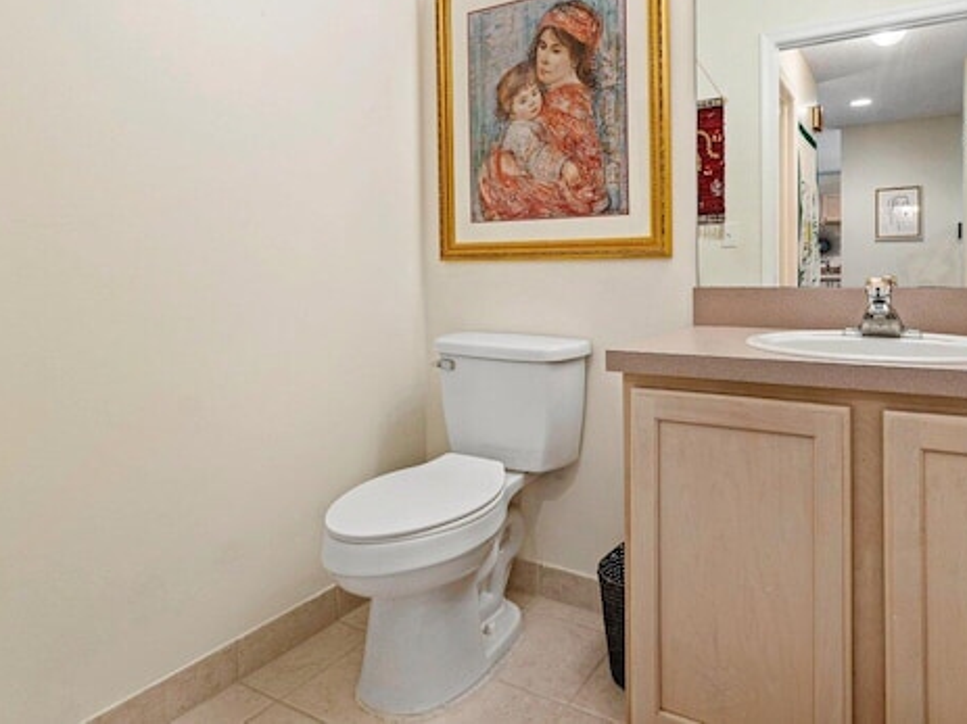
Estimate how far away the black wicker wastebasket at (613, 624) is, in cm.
157.4
